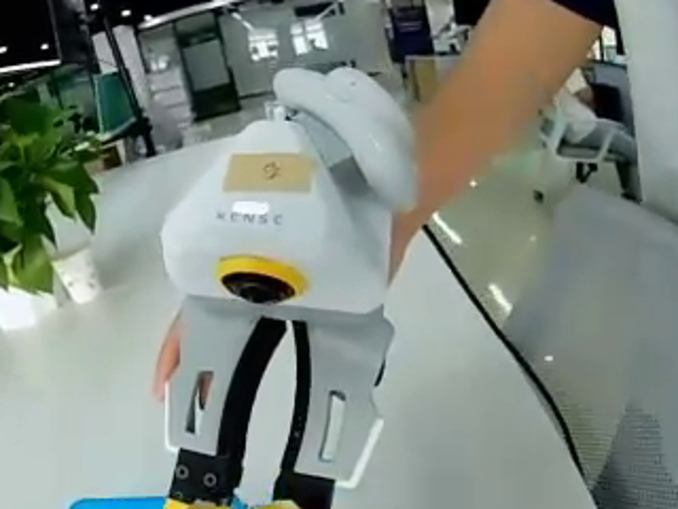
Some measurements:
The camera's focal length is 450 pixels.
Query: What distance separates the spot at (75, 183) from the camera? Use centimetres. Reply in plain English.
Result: The camera depth at the spot at (75, 183) is 52.1 cm.
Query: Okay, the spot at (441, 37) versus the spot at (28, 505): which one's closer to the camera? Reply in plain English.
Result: In the comparison between the spot at (441, 37) and the spot at (28, 505), the closer to the camera is the spot at (28, 505).
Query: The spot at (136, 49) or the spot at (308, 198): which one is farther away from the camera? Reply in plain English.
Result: Of the spot at (136, 49) and the spot at (308, 198), the one with the larger depth is the spot at (136, 49).
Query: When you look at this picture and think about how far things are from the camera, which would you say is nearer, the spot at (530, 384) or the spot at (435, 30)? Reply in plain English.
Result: Comparing the spot at (530, 384) with the spot at (435, 30), the nearer to the camera is the spot at (530, 384).
